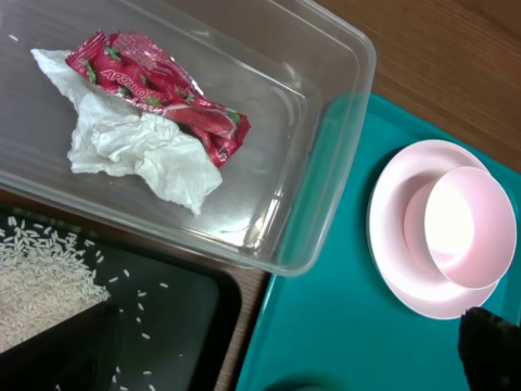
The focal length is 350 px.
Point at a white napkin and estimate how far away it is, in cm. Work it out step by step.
Location: (129, 141)
Endpoints: (89, 171), (133, 106)
Span in the image = √((133 − 89)² + (171 − 106)²) = 78 px
True span ≈ 5.6 cm
Depth = focal length × true span ÷ span in the image = 350 × 5.6 ÷ 78 = 25.1 cm
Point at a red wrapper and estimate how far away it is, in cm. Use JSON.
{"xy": [119, 60], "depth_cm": 25.2}
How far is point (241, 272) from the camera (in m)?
0.313
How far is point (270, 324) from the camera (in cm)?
31.4
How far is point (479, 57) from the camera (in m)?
0.455
